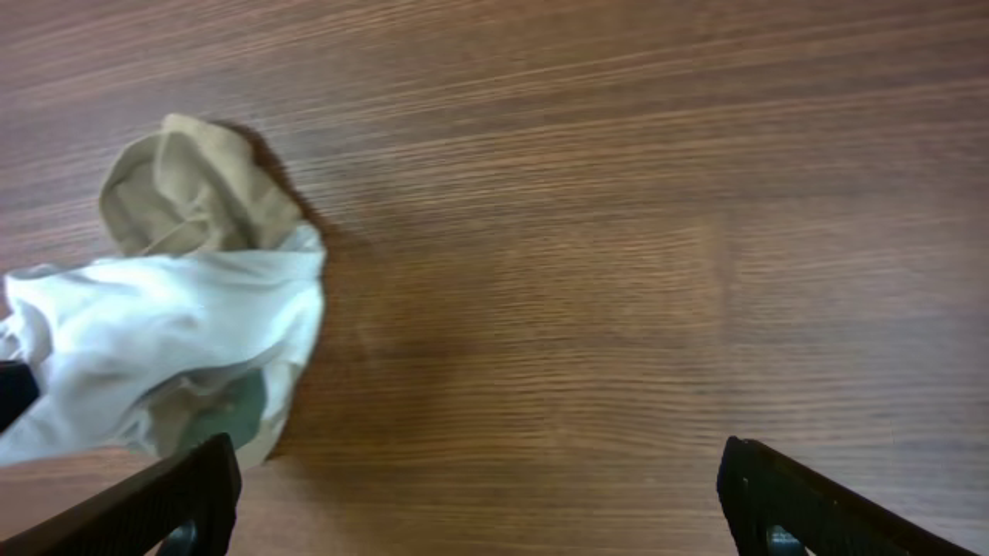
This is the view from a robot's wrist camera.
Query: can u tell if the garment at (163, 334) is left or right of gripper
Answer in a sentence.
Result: To grasp the garment at (163, 334), the jaws have to slide left.
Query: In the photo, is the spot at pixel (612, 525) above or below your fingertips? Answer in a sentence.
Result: In the photo, the spot at pixel (612, 525) is below the fingertips.
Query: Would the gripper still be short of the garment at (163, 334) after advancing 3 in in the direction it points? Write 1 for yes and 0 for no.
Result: 1
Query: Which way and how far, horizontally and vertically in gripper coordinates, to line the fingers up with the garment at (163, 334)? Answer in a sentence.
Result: The alignment correction needed for the garment at (163, 334) in the end effector's frame is 5.5 in to the left and 1.5 in down.
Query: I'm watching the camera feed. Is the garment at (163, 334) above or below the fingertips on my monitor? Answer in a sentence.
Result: In the photo, the garment at (163, 334) is above the fingertips.
